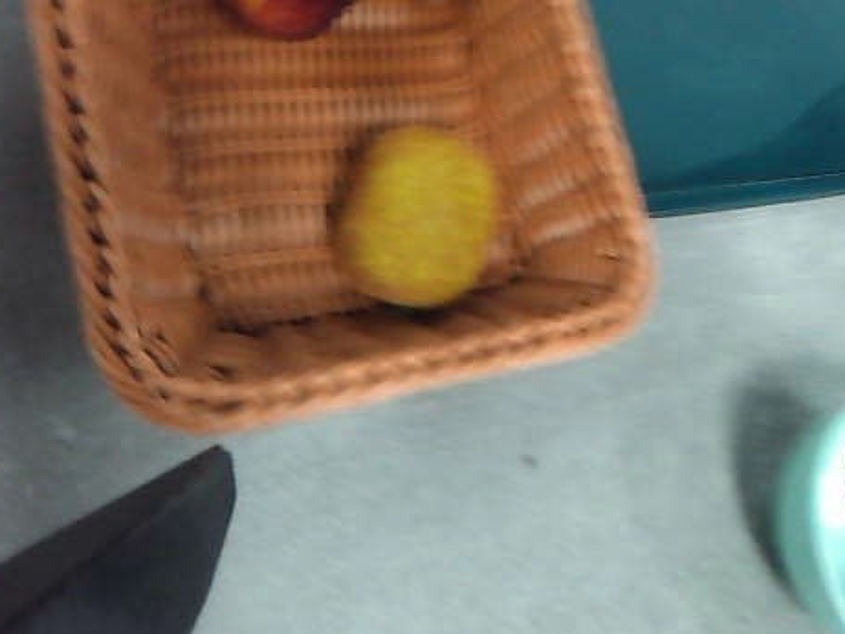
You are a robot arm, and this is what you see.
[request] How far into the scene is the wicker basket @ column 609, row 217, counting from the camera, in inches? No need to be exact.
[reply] 13 in
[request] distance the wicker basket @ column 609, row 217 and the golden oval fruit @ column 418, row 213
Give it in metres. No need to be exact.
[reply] 0.08 m
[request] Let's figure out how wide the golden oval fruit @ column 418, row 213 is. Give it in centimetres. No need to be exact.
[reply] 6 cm
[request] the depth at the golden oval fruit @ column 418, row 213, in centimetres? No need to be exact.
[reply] 30 cm
